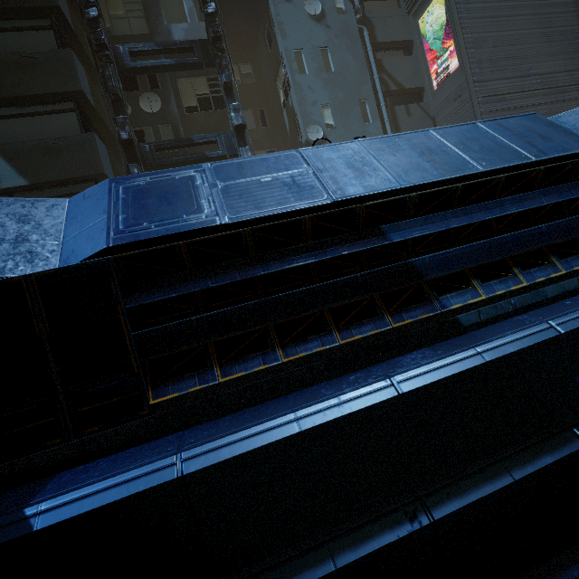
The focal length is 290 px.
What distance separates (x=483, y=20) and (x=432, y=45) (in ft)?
53.1

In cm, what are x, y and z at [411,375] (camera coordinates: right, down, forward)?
(88, 63, 210)

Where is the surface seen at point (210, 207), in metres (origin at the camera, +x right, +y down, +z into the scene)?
(-0.66, -0.68, 2.41)

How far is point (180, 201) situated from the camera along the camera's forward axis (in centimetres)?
245

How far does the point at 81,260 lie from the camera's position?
86.4 inches

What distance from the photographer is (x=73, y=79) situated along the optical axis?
33.6ft

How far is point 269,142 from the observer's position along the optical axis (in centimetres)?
1931

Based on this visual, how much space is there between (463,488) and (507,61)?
2275cm

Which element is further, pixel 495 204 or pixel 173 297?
pixel 495 204

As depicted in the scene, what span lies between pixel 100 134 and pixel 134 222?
14.1m

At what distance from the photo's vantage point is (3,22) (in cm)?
1012

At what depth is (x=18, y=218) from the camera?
8.00 ft

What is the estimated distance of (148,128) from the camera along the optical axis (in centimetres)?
1367

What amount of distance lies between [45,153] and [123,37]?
7769 millimetres

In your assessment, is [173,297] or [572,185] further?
[572,185]

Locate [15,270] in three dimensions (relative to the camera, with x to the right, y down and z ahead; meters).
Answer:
(-2.03, -0.14, 2.15)

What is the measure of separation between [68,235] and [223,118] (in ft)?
52.6

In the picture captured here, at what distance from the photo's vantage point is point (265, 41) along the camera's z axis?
1742cm

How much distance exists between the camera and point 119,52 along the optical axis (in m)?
11.6

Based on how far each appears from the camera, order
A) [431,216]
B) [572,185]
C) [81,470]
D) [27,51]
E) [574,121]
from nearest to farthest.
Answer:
[81,470], [431,216], [572,185], [574,121], [27,51]

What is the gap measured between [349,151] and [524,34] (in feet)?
74.4

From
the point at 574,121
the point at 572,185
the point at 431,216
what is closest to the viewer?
the point at 431,216

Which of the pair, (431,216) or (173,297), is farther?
(431,216)
